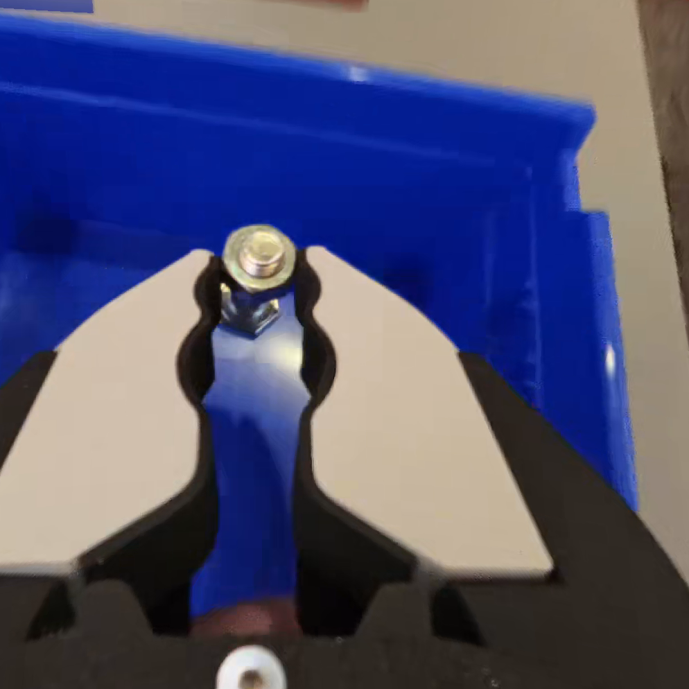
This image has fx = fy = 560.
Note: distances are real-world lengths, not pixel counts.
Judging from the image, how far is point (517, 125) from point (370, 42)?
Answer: 0.162 m
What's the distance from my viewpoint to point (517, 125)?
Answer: 0.167 m
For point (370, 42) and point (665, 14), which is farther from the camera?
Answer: point (665, 14)
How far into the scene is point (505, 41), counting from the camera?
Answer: 0.308 m
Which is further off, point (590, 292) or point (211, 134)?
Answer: point (211, 134)
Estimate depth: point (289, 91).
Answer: 0.160 m
